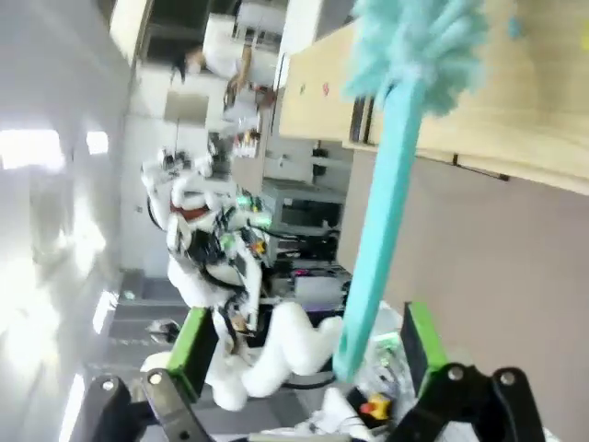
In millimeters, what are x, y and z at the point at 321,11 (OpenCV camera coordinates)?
(158, -1269, 1669)

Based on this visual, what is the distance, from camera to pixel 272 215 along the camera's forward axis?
7.822 ft

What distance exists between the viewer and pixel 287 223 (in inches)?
100.64

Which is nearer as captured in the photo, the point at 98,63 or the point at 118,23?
the point at 98,63

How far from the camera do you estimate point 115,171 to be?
212.58 inches

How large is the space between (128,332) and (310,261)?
3.46m

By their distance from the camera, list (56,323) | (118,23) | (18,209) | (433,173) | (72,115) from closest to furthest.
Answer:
(433,173) < (18,209) < (56,323) < (72,115) < (118,23)

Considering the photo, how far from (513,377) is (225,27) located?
4299 millimetres

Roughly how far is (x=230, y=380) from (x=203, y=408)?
3311mm

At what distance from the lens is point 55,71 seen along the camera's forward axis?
2211 mm

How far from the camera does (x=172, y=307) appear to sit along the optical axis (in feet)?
17.43

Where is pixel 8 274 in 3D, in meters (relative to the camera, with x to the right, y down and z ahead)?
(-2.033, 0.332, 1.731)

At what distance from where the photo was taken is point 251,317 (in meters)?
2.66

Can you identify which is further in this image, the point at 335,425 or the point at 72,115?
the point at 72,115

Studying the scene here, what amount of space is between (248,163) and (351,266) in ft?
5.28

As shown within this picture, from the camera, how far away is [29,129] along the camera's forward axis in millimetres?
1949

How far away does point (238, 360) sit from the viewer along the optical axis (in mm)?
1119
